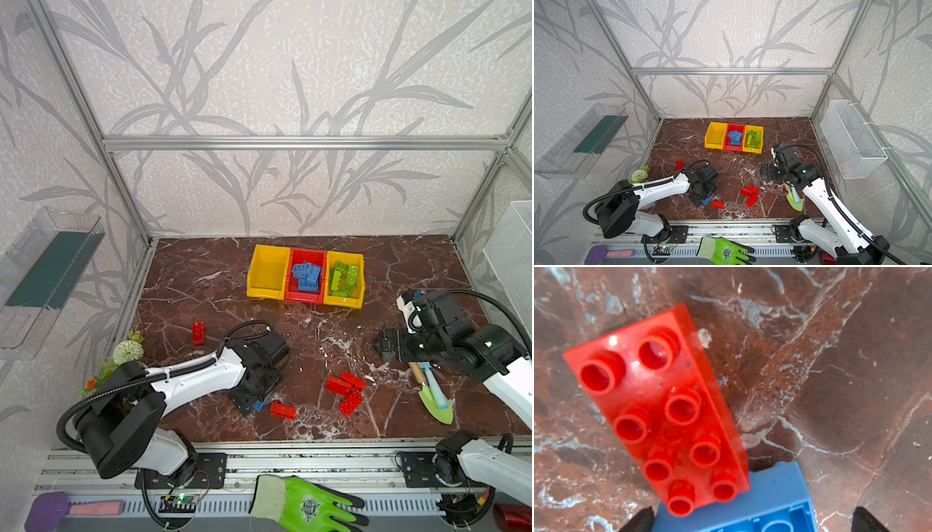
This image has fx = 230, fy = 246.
> how far left-right is the red studded brick seen at (656, 405) relative to the hand
Roughly is fine.
3 cm left
> how much up/down does the arm need to go, in the end effector's frame, to face the red studded brick seen at (656, 405) straight on
Roughly is fine.
5 cm up
> How far off is the red studded brick seen at (656, 405) from whoever took this picture? Roughly is fine.
approx. 7 cm
